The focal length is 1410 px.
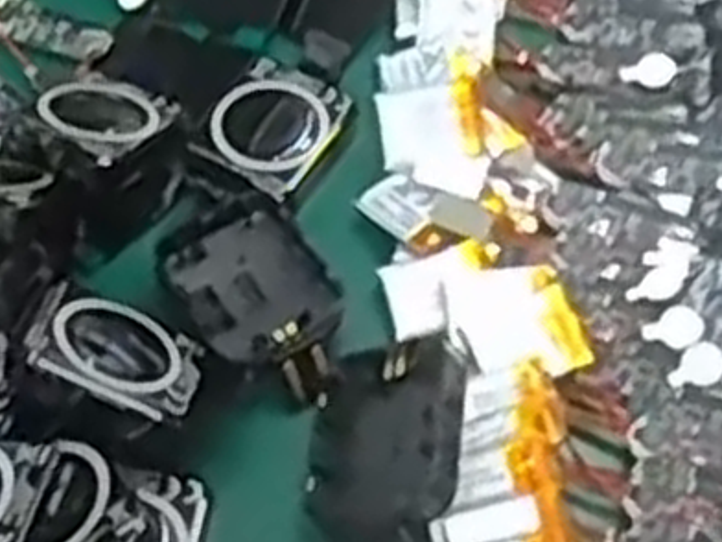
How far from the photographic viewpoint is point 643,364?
31.0 centimetres

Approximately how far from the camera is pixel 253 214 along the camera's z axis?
0.33 metres

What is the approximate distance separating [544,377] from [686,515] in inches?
1.56

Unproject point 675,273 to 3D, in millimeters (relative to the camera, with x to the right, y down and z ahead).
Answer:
(70, 1, 318)

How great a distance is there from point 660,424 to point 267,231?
0.10 meters

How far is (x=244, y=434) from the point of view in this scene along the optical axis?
0.31 meters

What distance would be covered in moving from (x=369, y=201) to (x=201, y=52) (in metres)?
0.07

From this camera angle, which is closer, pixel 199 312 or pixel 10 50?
pixel 199 312

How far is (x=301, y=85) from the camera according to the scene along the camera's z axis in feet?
1.15

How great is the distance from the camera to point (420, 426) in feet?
0.96

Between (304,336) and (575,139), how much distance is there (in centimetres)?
8.5

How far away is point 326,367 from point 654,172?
0.09 m

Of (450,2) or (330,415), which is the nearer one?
(330,415)

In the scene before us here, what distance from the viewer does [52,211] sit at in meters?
0.32

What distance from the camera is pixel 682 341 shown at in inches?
12.09

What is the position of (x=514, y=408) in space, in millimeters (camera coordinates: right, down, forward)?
(32, 28, 296)

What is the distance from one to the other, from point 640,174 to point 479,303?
0.177 feet

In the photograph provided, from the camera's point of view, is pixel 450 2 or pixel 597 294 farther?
pixel 450 2

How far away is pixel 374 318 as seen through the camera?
32.2 centimetres

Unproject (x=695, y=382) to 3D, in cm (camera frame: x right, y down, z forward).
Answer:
(7.1, 2.4, 30.5)

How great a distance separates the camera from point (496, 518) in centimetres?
28.2
